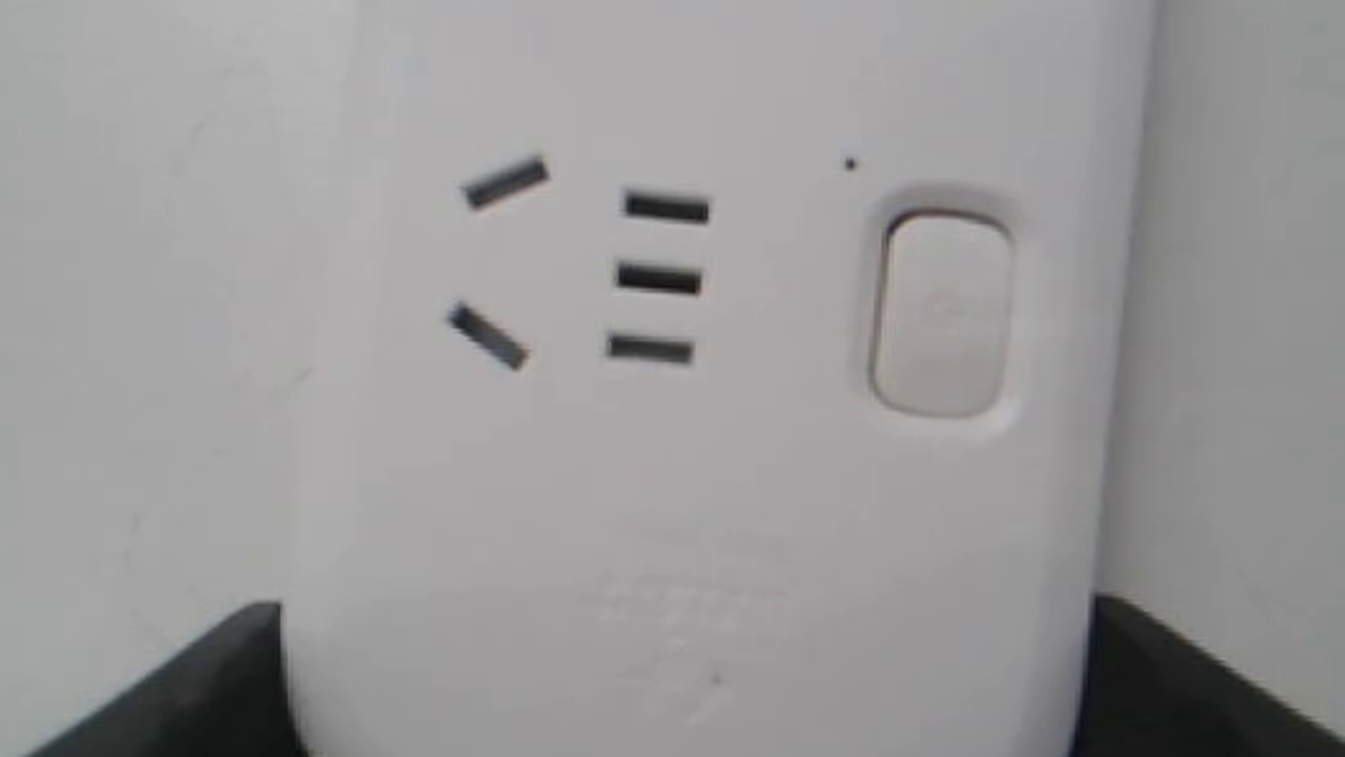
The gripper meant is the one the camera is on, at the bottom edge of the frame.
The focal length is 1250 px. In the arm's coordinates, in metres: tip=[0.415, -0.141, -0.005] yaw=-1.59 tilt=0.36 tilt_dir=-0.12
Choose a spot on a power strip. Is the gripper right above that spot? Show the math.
Power strip: at (701, 516)
Spot straight below the gripper: (687, 741)
Error right in the image ≈ 0.001 m
Error up in the image ≈ 0.023 m
Image right, in the arm's axes = (cos(yaw), sin(yaw)) = (cos(-1.59), sin(-1.59)) = (-0.019, -1.000)
Image up, in the arm's axes = (-sin(yaw), cos(yaw)) = (1.000, -0.019)
Move = error right * image right + error up * image up = 0.001 * (-0.019, -1.000) + 0.023 * (1.000, -0.019) = (0.023, -0.001) m
Goal = tip + move = (0.415, -0.141) + (0.023, -0.001) = (0.438, -0.142) m
Distance to move = sqrt(0.023^2 + (-0.001)^2) = 0.023 m
Lined up (within 0.02 m)? 0.023 >= 0.02, so no
